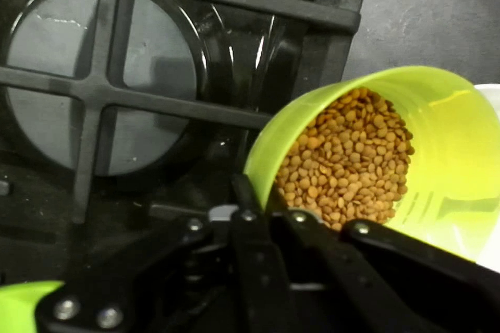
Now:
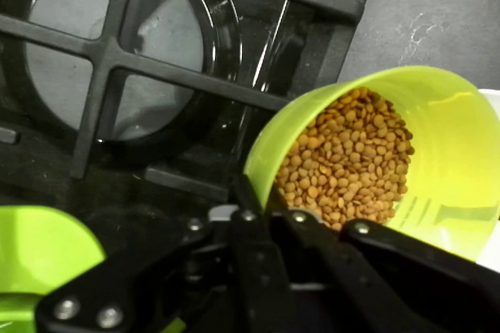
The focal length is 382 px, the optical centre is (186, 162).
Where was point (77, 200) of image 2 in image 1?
[78, 234]
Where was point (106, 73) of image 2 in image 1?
[98, 111]
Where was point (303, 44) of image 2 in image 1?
[299, 55]
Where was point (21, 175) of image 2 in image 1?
[16, 216]
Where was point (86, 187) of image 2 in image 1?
[85, 221]
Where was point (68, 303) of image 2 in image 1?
on the gripper
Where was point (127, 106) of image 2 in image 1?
[123, 138]
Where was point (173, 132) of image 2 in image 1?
[171, 155]
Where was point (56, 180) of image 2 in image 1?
[53, 216]
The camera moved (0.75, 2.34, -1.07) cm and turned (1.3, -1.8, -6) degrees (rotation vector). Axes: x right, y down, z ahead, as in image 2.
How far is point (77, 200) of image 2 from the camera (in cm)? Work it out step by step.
In image 1: (78, 234)
Lens distortion: small
With the camera's turn undone = (78, 234) rotated by (-1.3, 1.8, 6) degrees = (83, 231)
Parallax in y = 231 − 200 = 31 px
Pixels from centre = 231 − 162 = 69 px
Depth = (focal length × move down − pixels from centre × move ahead) ÷ parallax = (382 × 2.34 − 69 × (-1.07)) ÷ 31 = (893.88 − (-73.83)) ÷ 31 = 967.71 ÷ 31 = 31.2 cm
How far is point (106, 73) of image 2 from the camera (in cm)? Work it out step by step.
In image 1: (98, 111)
Lens distortion: small
With the camera's turn undone = (98, 111) rotated by (-1.3, 1.8, 6) degrees = (116, 112)
Parallax in y = 112 − 73 = 39 px
Pixels from centre = 112 − 162 = -50 px
Depth = (focal length × move down − pixels from centre × move ahead) ÷ parallax = (382 × 2.34 − (-50) × (-1.07)) ÷ 39 = (893.88 − 53.5) ÷ 39 = 840.38 ÷ 39 = 21.5 cm
